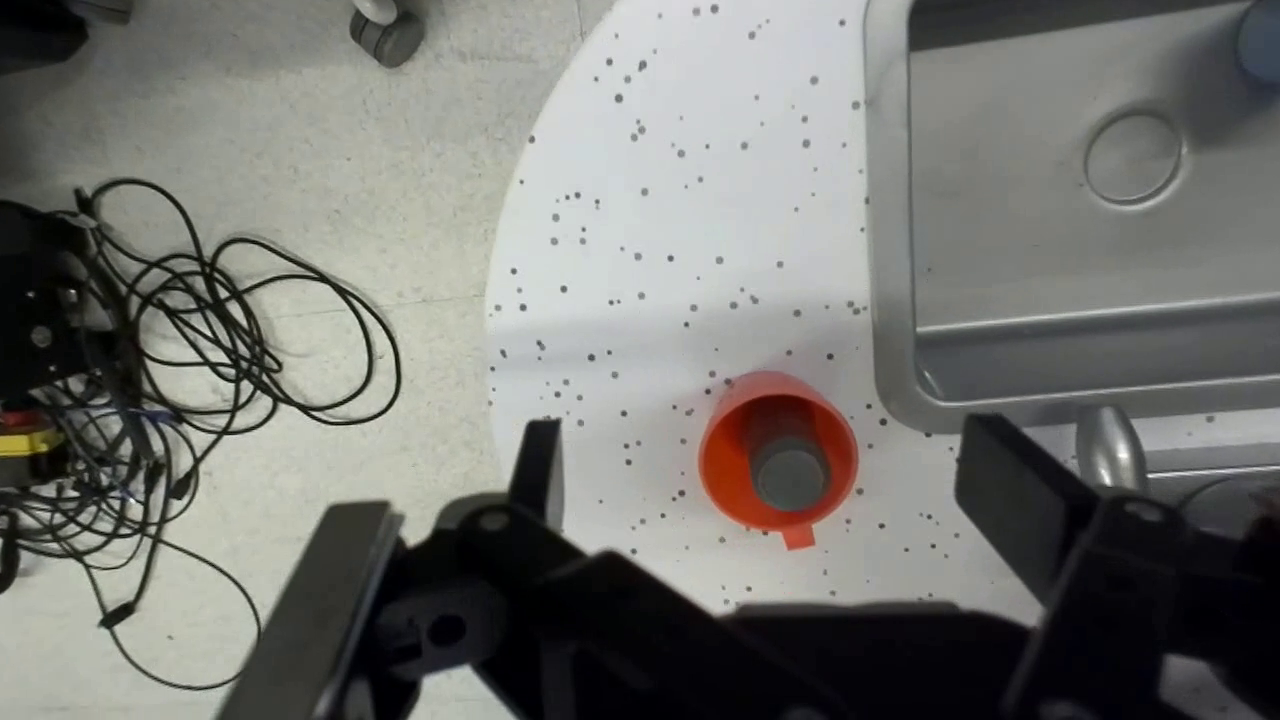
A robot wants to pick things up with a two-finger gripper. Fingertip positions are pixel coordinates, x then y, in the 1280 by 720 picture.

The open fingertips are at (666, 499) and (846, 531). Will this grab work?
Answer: No

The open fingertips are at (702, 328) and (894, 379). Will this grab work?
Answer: No

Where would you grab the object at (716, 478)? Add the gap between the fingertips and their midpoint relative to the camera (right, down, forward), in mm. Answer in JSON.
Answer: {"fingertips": [[673, 466], [881, 443]], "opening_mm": 80, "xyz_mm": [53, 37, 286]}

